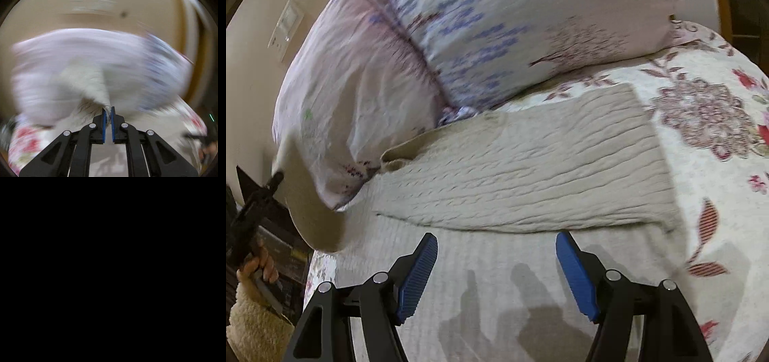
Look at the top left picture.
Would the point at column 172, row 137 be more than 0.1 metres from the camera in this shot? Reply YES or NO.
YES
Where along the depth axis is the point at column 113, row 161, counting from the camera?
about 0.177 metres
What's the z-distance of the point at column 48, row 141 from the camera?
about 0.190 metres
Would you say the point at column 112, row 144 sits under 0.095 metres away from the camera? Reply YES or NO.
NO
Estimate, in the real 3D scene, the distance from the point at column 62, row 101 to the point at column 172, row 137.
about 0.448 metres
Along the viewing direction, how far away is the point at column 54, row 94?
about 0.189 metres
Determine whether the point at column 62, row 101 or the point at column 159, row 122 is closer to the camera.
the point at column 62, row 101
How far from the point at column 48, row 141 is the point at column 159, row 122?
about 0.466 metres
